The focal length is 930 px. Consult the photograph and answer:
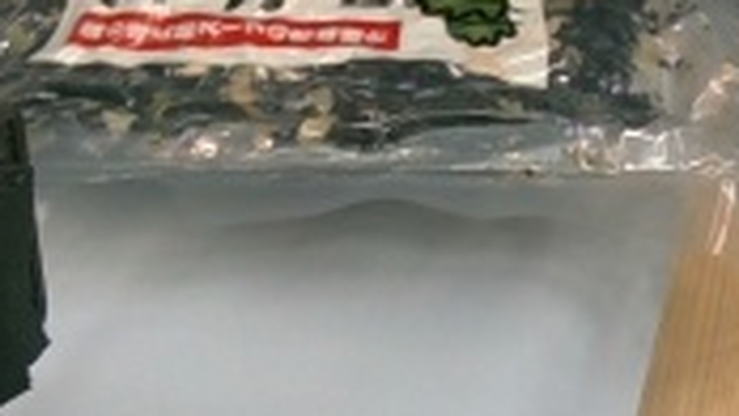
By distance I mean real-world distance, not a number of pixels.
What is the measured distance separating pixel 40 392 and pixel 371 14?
113 millimetres

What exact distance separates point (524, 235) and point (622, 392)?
46 millimetres

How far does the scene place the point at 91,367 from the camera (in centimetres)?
18.9

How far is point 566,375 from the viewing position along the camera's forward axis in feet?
0.653

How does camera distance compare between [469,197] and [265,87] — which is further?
[469,197]

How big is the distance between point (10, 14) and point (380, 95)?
9.8 centimetres

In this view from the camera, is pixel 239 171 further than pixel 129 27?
No

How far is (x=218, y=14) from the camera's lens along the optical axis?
225 millimetres

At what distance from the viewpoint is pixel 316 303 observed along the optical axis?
0.206m

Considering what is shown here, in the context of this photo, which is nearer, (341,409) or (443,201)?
(341,409)

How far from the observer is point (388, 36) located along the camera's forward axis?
0.220 metres

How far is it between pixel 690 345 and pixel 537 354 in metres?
0.051

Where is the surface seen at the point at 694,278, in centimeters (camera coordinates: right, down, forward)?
(8.7, 1.8, 24.6)

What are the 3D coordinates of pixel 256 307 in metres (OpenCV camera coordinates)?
(-0.024, 0.021, 0.203)

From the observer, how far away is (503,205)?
0.233 meters

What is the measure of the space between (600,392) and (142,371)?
95 millimetres

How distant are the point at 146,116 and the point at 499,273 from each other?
88 millimetres

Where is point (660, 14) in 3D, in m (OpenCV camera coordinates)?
(0.076, -0.050, 0.234)

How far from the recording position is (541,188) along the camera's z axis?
23.9 centimetres

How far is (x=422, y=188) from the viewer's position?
21.5 cm

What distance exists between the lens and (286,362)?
7.65 inches
